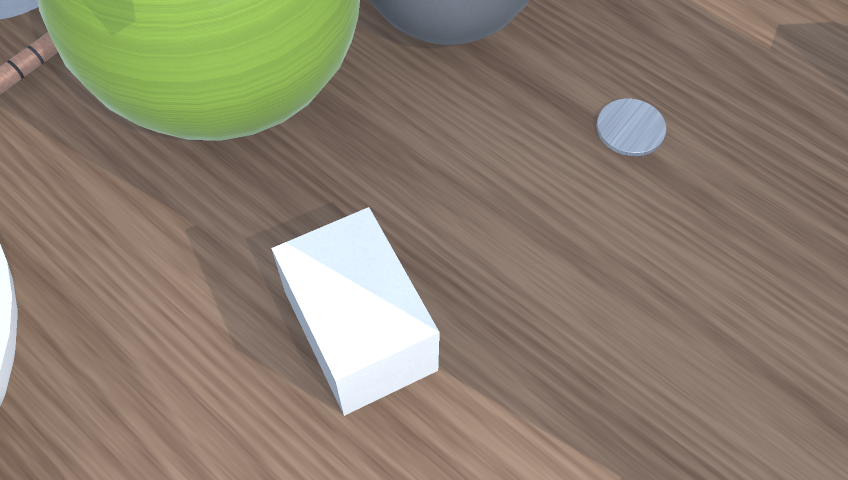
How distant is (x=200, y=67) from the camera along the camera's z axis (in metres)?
0.20

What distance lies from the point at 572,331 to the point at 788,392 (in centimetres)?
5.5

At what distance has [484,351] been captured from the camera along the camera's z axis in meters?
0.22

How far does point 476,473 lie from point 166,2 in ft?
0.43

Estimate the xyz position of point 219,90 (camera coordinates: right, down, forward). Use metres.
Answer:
(-0.050, -0.036, 0.210)

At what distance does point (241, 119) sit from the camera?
222mm

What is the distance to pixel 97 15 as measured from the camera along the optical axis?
7.85 inches

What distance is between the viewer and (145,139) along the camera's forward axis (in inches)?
10.08

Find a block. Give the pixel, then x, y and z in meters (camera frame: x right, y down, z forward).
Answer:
(358,310), at (-0.015, 0.016, 0.202)

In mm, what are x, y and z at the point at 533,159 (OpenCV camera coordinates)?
(32, -23, 252)

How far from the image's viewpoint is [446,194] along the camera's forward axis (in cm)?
24.6

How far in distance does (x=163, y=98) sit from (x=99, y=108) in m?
0.06

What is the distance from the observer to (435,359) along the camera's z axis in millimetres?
212

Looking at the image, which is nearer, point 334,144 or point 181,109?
point 181,109

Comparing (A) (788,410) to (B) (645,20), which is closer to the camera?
(A) (788,410)

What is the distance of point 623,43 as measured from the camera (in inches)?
10.82

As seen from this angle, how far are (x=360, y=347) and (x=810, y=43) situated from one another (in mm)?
180

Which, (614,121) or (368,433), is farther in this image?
(614,121)
